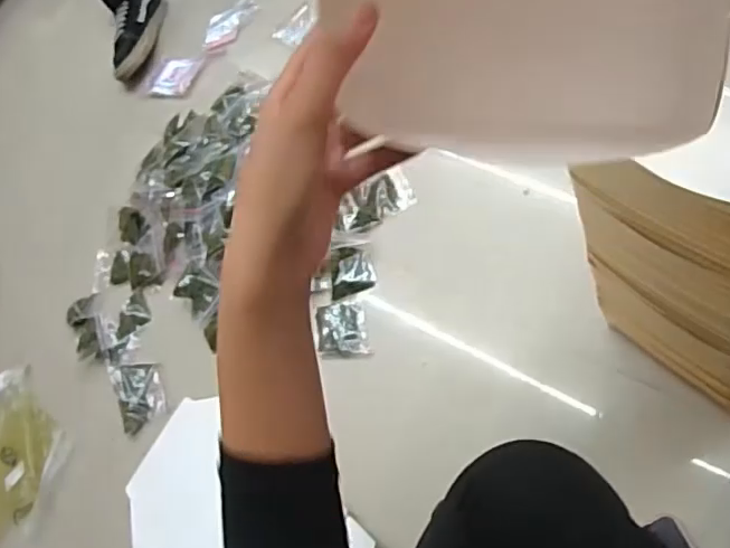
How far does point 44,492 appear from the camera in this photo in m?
0.947

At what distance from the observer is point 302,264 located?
12.51 inches

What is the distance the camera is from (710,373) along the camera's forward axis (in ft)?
1.790

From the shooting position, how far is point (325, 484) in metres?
0.364

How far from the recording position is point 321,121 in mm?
295

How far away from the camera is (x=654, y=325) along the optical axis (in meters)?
0.569

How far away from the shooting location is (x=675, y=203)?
0.381 meters
